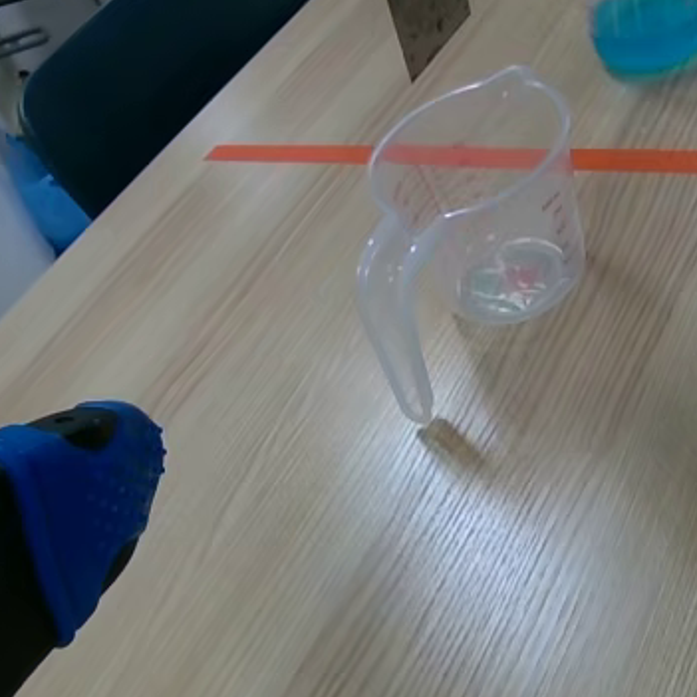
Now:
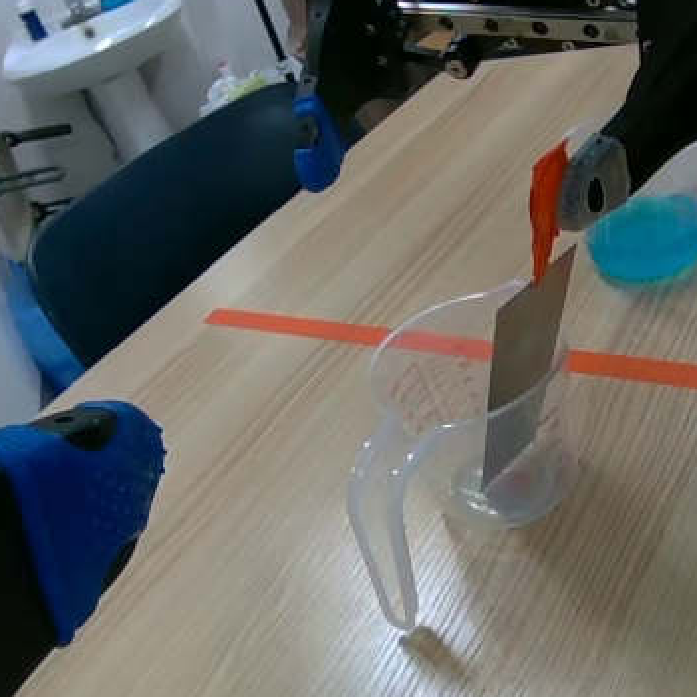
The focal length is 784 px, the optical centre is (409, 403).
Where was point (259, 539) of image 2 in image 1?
[277, 356]
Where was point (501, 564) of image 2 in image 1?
[512, 357]
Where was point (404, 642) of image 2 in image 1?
[421, 434]
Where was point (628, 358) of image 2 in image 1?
[636, 151]
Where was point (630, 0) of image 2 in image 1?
out of view
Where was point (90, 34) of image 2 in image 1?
out of view
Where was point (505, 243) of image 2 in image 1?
[507, 48]
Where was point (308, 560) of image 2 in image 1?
[326, 371]
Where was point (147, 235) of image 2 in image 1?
[139, 77]
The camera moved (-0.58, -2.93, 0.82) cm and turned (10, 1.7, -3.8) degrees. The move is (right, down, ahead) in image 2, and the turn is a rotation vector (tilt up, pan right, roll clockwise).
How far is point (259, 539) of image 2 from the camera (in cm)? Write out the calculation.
In image 1: (277, 356)
Lens distortion: small
Corrected for the turn = (277, 356) rotated by (-10, -1.7, 3.8) degrees = (251, 484)
Shift in y = 484 - 539 = -55 px
Pixels from centre = 484 - 403 = 81 px
Depth = (focal length * move down - pixels from centre * move ahead) / shift = (784 * (-2.93) - 81 * 0.82) / (-55) = (-2297.12 - 66.42) / (-55) = -2363.54 / (-55) = 43.0 cm
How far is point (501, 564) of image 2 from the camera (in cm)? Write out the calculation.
In image 1: (512, 357)
Lens distortion: small
Corrected for the turn = (512, 357) rotated by (-10, -1.7, 3.8) degrees = (487, 500)
Shift in y = 500 - 564 = -64 px
Pixels from centre = 500 - 403 = 97 px
Depth = (focal length * move down - pixels from centre * move ahead) / shift = (784 * (-2.93) - 97 * 0.82) / (-64) = (-2297.12 - 79.54) / (-64) = -2376.66 / (-64) = 37.1 cm
